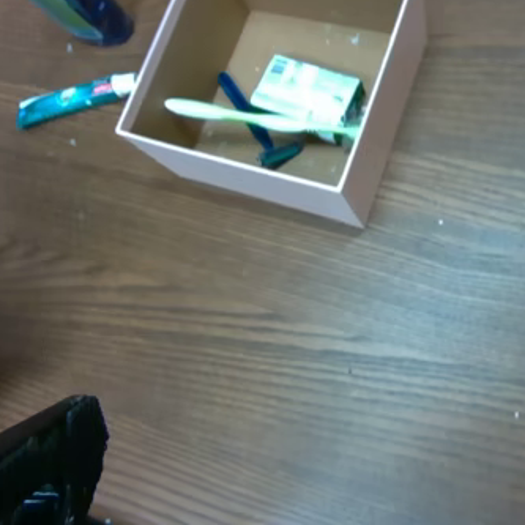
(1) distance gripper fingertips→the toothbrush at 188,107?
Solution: about 15.1 in
